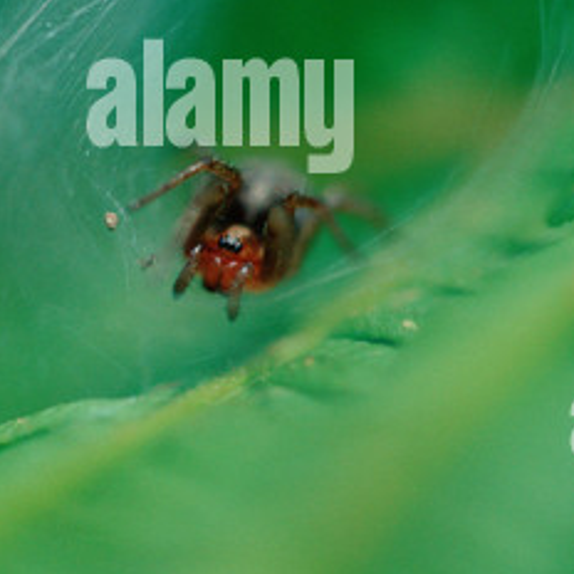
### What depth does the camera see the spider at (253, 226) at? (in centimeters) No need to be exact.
The depth of the spider at (253, 226) is 10 centimeters.

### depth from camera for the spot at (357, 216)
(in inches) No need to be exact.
The spot at (357, 216) appears at a camera distance of 4 inches.

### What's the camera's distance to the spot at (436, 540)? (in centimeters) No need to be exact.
The spot at (436, 540) lies at roughly 7 centimeters from the camera.

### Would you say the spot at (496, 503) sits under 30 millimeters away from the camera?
No.

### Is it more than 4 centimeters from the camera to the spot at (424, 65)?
Yes.

